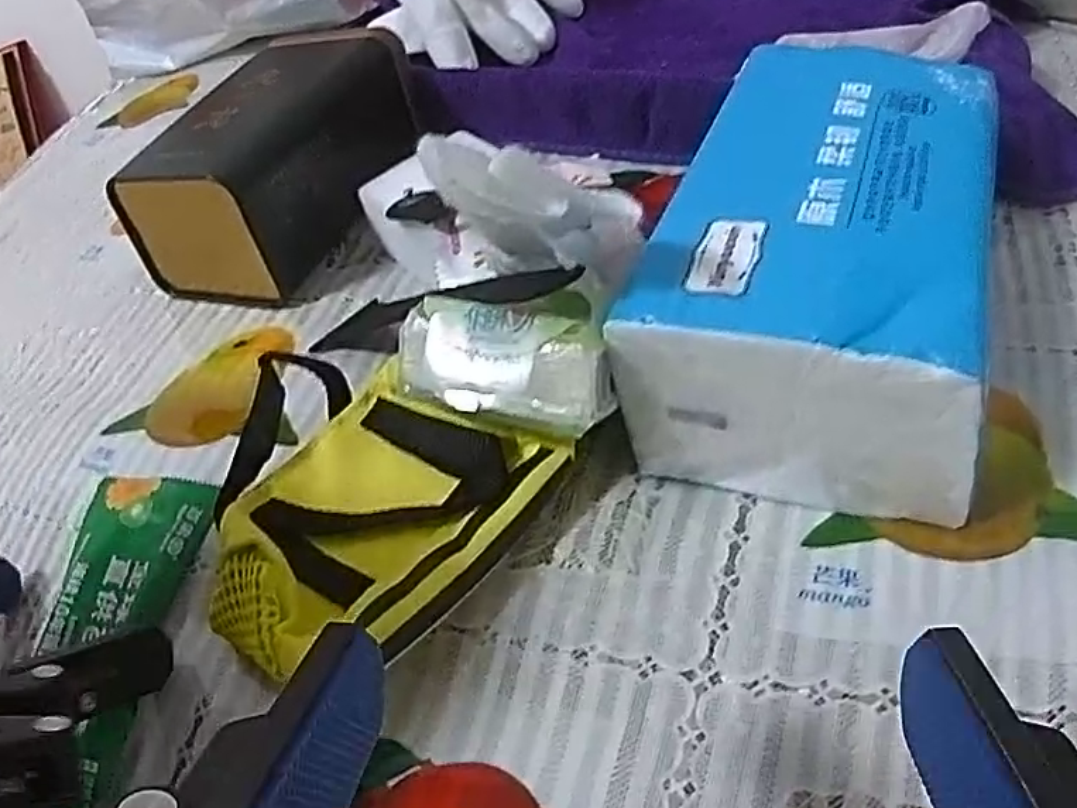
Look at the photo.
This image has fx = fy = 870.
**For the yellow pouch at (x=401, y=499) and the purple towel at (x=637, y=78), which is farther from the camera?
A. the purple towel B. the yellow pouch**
A.

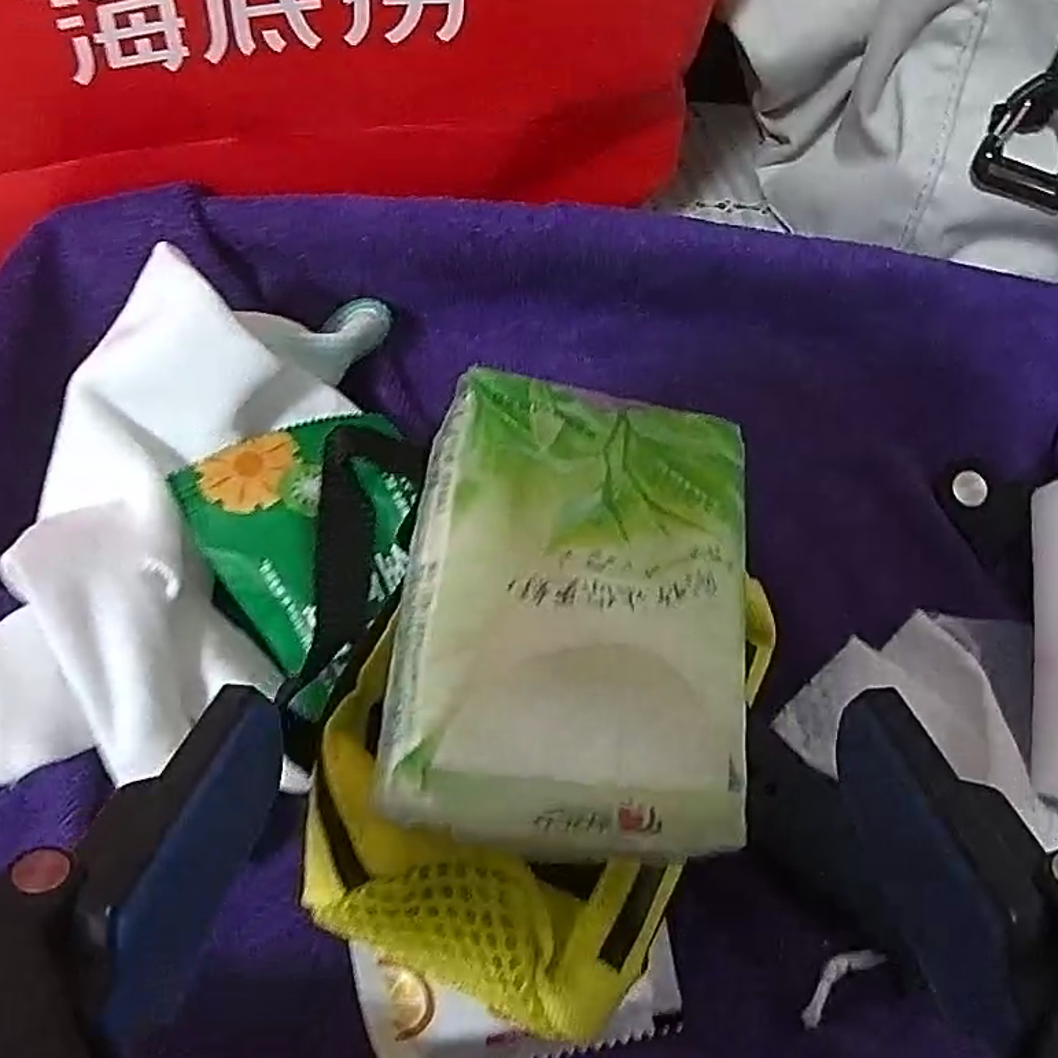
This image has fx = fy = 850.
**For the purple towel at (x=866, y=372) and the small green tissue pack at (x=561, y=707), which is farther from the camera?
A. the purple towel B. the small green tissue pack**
A.

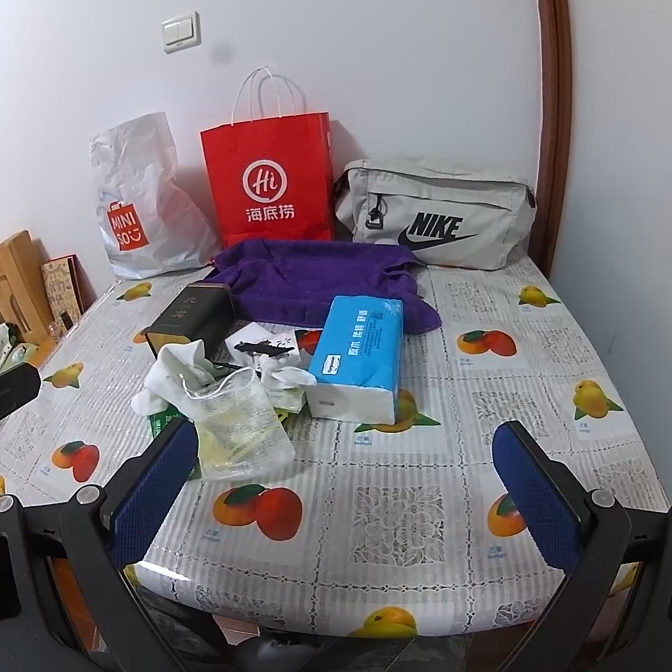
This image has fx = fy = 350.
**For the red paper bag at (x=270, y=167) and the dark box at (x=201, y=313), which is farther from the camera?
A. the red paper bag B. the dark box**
A.

